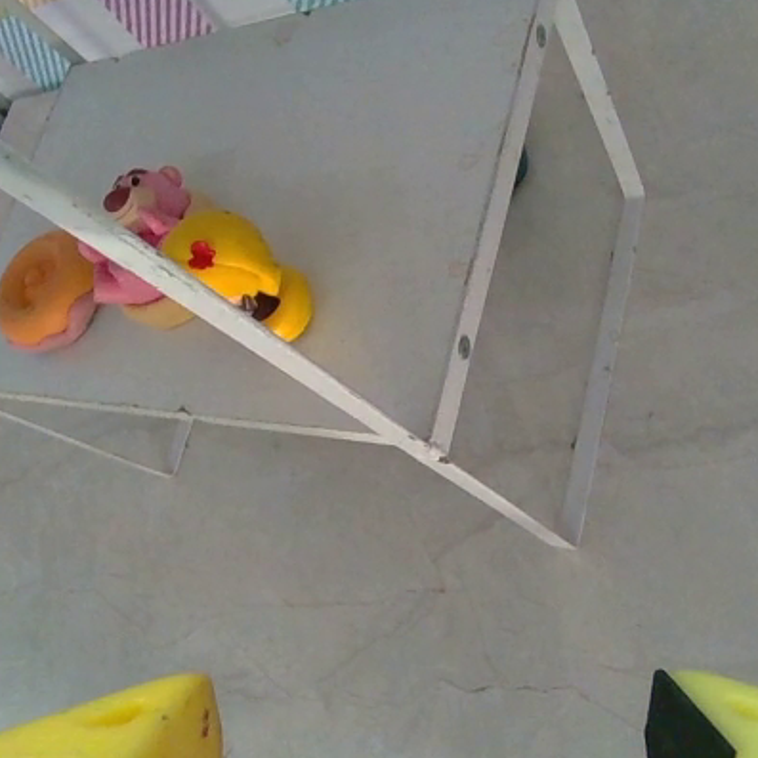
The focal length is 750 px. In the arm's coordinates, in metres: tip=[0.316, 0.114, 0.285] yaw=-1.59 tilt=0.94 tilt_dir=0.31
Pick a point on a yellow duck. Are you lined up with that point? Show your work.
Yellow duck: pixel (214, 245)
Where the gripper would land if it went straight down: (691, 741)
Error right in the image ≈ -0.102 m
Error up in the image ≈ 0.145 m
Image right, in the arm's axes = (cos(yaw), sin(yaw)) = (cos(-1.59), sin(-1.59)) = (-0.019, -1.000)
Image up, in the arm's axes = (-sin(yaw), cos(yaw)) = (1.000, -0.019)
Move = error right * image right + error up * image up = -0.102 * (-0.019, -1.000) + 0.145 * (1.000, -0.019) = (0.147, 0.099) m
New position = tip + move = (0.316, 0.114) + (0.147, 0.099) = (0.463, 0.213) m
Length of the move = sqrt(0.147^2 + 0.099^2) = 0.177 m
Lined up (within 0.02 m)? 0.177 >= 0.02, so no
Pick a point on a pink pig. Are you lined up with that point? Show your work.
Pink pig: pixel (147, 201)
Where the gripper would land if it went straight down: (691, 741)
Error right in the image ≈ -0.152 m
Error up in the image ≈ 0.192 m
Image right, in the arm's axes = (cos(yaw), sin(yaw)) = (cos(-1.59), sin(-1.59)) = (-0.019, -1.000)
Image up, in the arm's axes = (-sin(yaw), cos(yaw)) = (1.000, -0.019)
Move = error right * image right + error up * image up = -0.152 * (-0.019, -1.000) + 0.192 * (1.000, -0.019) = (0.195, 0.148) m
New position = tip + move = (0.316, 0.114) + (0.195, 0.148) = (0.511, 0.262) m
Length of the move = sqrt(0.195^2 + 0.148^2) = 0.245 m
Lined up (within 0.02 m)? 0.245 >= 0.02, so no
